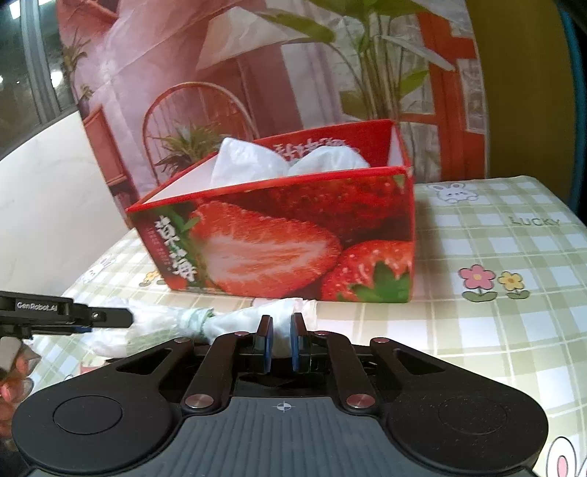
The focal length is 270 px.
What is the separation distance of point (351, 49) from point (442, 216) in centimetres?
36.0

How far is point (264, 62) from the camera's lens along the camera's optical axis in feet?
1.592

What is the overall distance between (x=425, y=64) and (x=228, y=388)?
57.2cm

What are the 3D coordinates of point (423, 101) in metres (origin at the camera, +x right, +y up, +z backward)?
(0.277, 0.298, -0.413)

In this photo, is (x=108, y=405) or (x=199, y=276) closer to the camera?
(x=108, y=405)

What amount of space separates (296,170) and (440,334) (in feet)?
0.900

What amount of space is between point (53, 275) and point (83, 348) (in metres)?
0.962

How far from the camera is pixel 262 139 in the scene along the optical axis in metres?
0.425

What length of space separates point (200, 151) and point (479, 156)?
686 mm

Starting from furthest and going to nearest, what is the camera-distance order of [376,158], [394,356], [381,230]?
[376,158]
[381,230]
[394,356]

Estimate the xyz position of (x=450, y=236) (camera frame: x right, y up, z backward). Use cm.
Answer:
(21.5, 2.6, -29.8)

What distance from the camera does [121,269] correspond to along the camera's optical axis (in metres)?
0.476

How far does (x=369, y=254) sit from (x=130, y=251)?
20.17 inches

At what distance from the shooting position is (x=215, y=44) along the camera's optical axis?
1.592ft

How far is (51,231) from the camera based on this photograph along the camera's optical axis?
904 millimetres

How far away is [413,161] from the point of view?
0.491 metres

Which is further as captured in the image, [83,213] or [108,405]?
[83,213]

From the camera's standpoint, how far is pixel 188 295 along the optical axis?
34.8 cm

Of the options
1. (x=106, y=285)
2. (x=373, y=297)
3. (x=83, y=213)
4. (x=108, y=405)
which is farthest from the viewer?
(x=83, y=213)

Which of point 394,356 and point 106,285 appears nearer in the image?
point 394,356

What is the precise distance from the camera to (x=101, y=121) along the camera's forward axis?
2.481ft

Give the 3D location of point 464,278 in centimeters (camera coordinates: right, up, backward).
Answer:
(19.0, -2.2, -23.6)

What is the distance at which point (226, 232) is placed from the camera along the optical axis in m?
0.259
